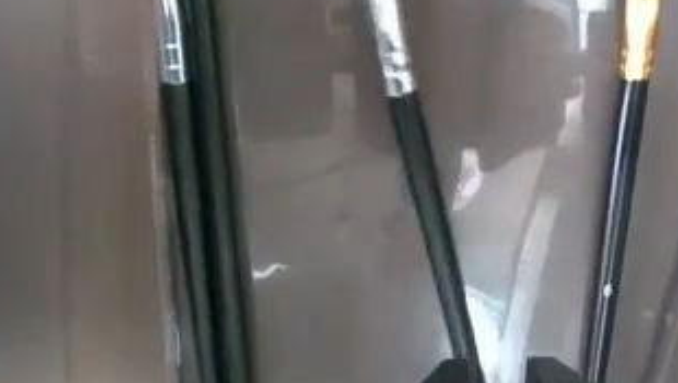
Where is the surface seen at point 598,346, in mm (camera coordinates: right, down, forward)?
(62, 37, 161)

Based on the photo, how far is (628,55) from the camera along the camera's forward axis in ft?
0.45

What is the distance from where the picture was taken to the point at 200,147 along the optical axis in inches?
6.15

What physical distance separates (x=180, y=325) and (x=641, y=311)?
11.1 centimetres

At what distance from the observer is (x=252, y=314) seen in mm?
171

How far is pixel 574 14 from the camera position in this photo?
13.7cm

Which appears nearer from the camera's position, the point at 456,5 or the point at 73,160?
the point at 456,5

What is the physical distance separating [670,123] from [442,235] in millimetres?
54

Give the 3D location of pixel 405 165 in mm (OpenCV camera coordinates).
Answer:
(15, -5, 151)

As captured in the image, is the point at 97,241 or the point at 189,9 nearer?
the point at 189,9

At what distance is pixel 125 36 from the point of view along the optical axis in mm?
151

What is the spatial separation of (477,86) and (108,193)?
0.275ft

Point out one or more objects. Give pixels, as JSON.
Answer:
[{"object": "clear tray", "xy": [18, 298]}]

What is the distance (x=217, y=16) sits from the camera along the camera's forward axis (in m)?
0.15

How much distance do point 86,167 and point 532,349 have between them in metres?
0.11

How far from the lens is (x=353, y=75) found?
148mm

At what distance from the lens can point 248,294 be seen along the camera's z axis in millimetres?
169
